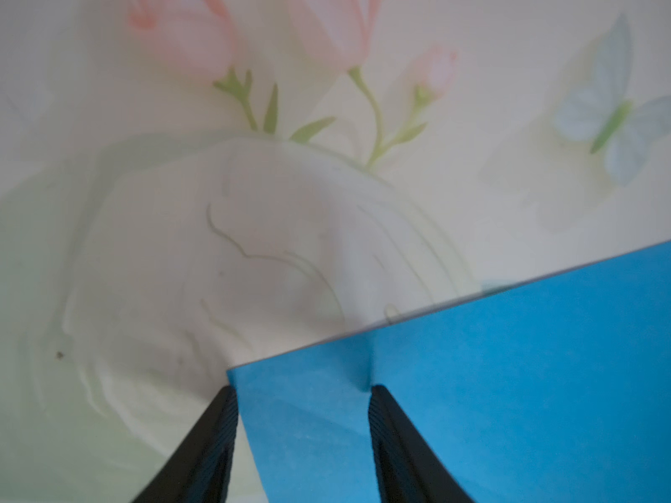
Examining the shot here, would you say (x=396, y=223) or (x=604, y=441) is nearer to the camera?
(x=396, y=223)

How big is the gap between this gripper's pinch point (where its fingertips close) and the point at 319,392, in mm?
5

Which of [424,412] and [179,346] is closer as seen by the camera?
[179,346]

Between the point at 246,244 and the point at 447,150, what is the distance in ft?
0.210

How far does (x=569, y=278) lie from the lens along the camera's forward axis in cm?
10.9

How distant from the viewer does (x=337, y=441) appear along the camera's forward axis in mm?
106

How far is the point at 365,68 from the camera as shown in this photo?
0.242 feet

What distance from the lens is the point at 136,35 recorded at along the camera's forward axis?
0.199ft

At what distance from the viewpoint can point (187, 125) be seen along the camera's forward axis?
6.8 centimetres

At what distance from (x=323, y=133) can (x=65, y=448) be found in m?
0.124

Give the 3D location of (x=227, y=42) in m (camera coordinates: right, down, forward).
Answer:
(-0.027, -0.048, 0.065)

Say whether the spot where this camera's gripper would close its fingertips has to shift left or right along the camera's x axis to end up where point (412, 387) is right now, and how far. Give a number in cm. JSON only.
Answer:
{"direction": "right", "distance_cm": 3.6}

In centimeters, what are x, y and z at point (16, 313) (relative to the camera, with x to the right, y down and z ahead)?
(-9.0, 1.6, 7.1)

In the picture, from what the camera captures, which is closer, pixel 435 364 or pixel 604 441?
pixel 435 364

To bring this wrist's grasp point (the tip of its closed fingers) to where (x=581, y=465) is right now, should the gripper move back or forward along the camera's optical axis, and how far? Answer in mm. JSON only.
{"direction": "forward", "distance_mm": 38}

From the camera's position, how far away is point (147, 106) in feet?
0.213

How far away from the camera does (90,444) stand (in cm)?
8.6

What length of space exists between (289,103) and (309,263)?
0.042 m

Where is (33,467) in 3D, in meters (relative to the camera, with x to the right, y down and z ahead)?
(-0.099, 0.067, 0.085)

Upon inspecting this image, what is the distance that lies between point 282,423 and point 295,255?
0.191 ft

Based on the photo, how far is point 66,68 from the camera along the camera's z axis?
2.32 inches

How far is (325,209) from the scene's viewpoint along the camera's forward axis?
8.2 centimetres

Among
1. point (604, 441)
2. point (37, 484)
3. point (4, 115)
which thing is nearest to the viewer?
point (4, 115)

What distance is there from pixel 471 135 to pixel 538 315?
6.6cm

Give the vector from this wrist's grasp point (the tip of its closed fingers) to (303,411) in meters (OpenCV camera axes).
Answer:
(-0.002, 0.005, 0.003)

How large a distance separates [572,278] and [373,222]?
0.077 meters

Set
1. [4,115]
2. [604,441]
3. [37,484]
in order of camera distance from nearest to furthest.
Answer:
[4,115] < [37,484] < [604,441]
